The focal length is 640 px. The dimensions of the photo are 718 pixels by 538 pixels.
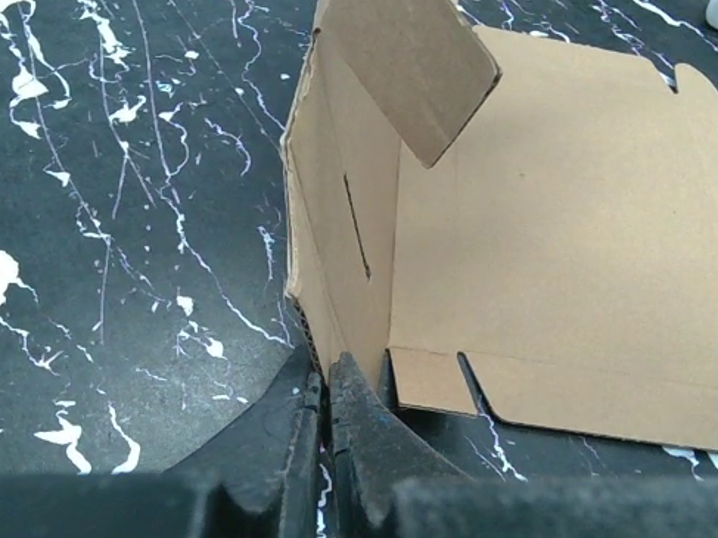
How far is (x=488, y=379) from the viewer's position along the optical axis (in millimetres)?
238

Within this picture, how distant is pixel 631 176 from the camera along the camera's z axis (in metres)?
0.324

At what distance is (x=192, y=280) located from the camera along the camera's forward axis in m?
0.242

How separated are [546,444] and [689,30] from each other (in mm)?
336

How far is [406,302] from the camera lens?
25.3 centimetres

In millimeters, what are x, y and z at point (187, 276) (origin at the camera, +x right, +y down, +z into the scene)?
(-66, 3, 243)

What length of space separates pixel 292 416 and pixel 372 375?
0.113 meters

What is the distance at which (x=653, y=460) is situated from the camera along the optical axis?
23.0 cm

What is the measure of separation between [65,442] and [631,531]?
200 millimetres

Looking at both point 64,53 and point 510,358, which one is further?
point 64,53

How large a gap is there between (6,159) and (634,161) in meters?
0.297

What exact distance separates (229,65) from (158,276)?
13.6 cm

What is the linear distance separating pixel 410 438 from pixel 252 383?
0.136m

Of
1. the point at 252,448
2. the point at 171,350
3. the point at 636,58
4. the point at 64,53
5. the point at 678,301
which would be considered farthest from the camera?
the point at 636,58

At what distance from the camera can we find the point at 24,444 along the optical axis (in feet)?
0.635

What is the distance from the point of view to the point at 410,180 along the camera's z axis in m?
0.294

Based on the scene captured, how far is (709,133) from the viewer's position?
35.9 centimetres

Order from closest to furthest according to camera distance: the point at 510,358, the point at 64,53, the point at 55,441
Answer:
the point at 55,441 < the point at 510,358 < the point at 64,53

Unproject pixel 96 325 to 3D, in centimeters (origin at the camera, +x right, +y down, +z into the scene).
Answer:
(-9.4, 2.0, 22.3)

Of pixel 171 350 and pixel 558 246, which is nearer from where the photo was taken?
pixel 171 350

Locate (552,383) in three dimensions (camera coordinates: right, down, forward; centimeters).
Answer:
(7.3, 4.4, 24.2)

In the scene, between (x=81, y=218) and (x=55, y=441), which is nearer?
(x=55, y=441)

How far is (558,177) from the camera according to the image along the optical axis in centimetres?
31.5
